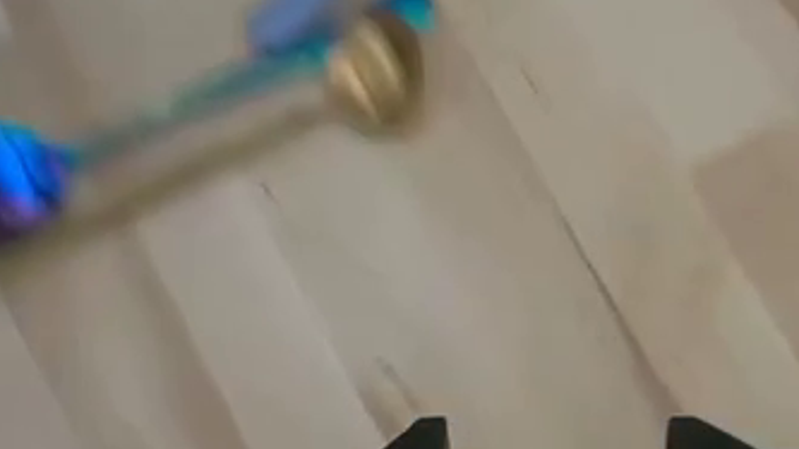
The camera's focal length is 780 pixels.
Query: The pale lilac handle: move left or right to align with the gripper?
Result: Right.
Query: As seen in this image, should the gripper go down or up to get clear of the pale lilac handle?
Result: Down.
